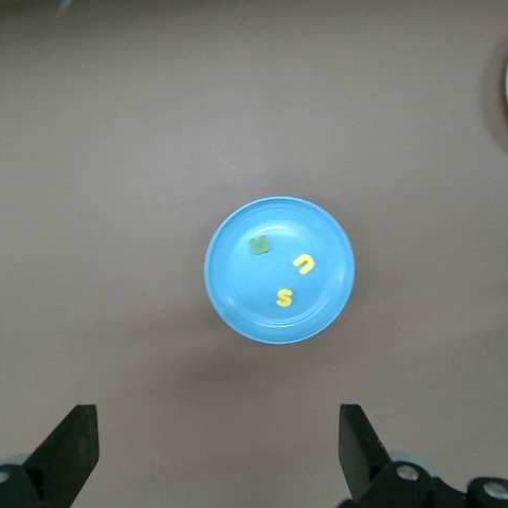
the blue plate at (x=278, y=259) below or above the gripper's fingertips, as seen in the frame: Above
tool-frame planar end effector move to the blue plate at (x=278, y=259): Right: 55 mm; up: 26 mm
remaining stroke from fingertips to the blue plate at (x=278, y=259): 402 mm
